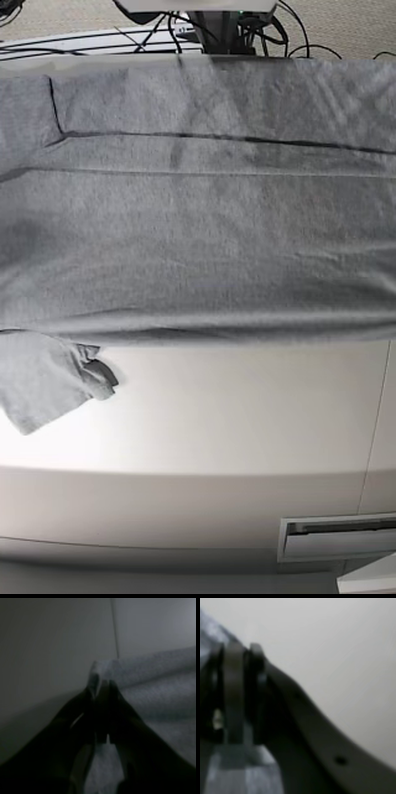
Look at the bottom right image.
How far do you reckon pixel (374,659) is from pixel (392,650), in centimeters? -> 1.5 centimeters
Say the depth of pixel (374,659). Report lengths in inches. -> 7.3 inches
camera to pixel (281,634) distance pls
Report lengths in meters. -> 0.152 meters
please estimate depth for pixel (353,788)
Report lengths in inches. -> 2.1 inches
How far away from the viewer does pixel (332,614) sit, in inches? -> 6.4 inches
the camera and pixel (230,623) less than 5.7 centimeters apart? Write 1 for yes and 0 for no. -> 0
